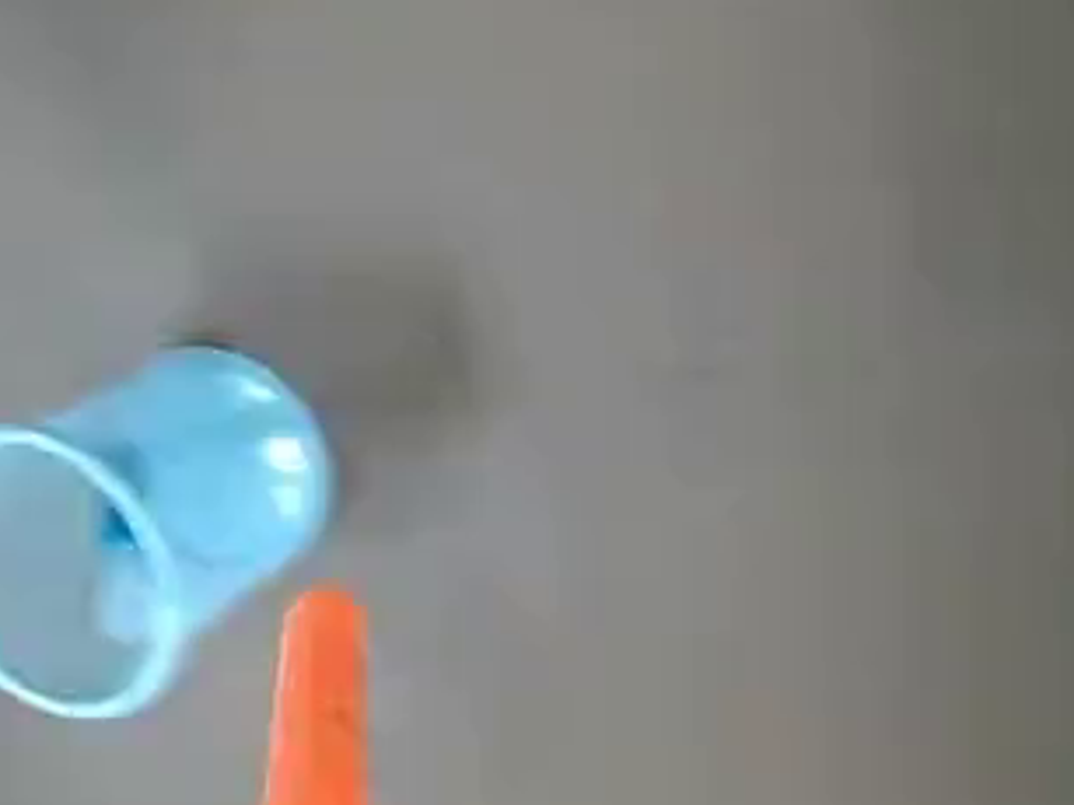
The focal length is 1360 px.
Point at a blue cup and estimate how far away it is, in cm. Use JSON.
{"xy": [43, 568], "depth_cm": 42.6}
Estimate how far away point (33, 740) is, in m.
0.546
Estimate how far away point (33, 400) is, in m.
0.490
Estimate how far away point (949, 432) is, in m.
0.361
